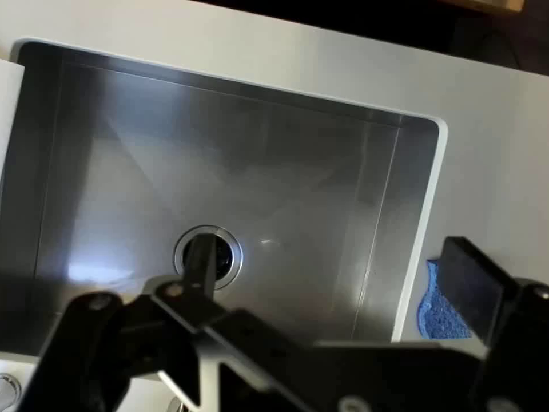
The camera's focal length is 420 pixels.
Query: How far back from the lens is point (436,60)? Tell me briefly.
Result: 55.8 centimetres, roughly.
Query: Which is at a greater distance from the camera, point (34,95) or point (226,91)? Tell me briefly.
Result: Point (226,91) is the more distant one.
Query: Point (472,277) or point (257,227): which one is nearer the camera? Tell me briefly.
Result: Closer: point (472,277)
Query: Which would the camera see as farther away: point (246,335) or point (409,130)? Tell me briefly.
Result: Point (409,130), by depth.
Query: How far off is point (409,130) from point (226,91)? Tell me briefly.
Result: My estimate is 30.4 centimetres.
